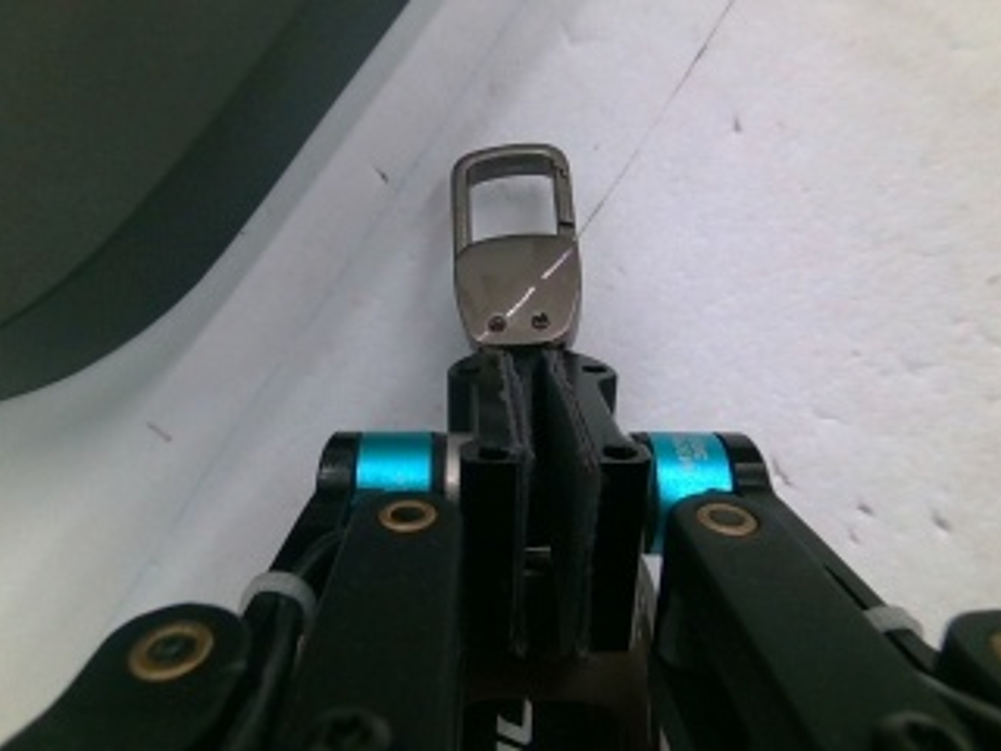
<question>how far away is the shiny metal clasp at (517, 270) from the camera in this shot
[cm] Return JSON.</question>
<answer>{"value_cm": 10}</answer>
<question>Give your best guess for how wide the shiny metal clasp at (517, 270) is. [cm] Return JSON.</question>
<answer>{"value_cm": 2}</answer>
